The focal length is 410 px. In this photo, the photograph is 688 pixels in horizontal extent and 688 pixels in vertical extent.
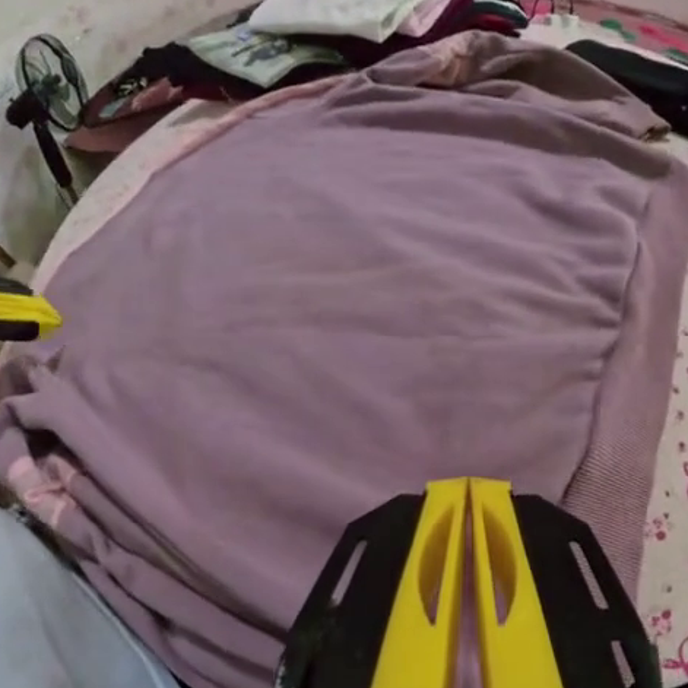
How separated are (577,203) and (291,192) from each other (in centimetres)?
25.0

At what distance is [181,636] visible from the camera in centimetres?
18.0

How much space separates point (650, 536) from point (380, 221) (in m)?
0.295

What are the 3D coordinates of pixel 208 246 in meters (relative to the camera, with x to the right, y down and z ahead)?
(-0.123, -0.092, 0.378)

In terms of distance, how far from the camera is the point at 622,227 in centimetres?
26.7

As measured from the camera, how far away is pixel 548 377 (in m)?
0.213

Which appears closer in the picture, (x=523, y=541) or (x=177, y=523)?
(x=523, y=541)

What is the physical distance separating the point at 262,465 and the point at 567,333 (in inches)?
7.74

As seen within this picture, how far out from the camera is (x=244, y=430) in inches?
9.69

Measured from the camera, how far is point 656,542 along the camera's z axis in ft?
0.489

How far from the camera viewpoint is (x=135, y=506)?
0.230m

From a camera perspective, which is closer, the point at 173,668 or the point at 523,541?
the point at 523,541

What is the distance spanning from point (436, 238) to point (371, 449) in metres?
0.171

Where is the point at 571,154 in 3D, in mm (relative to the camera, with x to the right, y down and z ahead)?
(198, -200, 350)

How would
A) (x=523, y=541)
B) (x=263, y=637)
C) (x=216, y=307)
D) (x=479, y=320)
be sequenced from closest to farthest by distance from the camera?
(x=523, y=541) → (x=263, y=637) → (x=479, y=320) → (x=216, y=307)

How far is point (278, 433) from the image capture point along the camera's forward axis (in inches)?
9.38

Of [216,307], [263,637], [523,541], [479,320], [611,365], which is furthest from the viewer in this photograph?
[216,307]

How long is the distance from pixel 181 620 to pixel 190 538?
44mm

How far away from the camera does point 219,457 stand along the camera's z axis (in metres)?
0.239

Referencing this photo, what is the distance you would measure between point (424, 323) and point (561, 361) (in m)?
0.088

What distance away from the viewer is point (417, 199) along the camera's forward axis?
1.134ft

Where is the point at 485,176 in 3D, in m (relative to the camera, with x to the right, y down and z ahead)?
(0.114, -0.156, 0.350)

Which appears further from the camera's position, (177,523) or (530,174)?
(530,174)
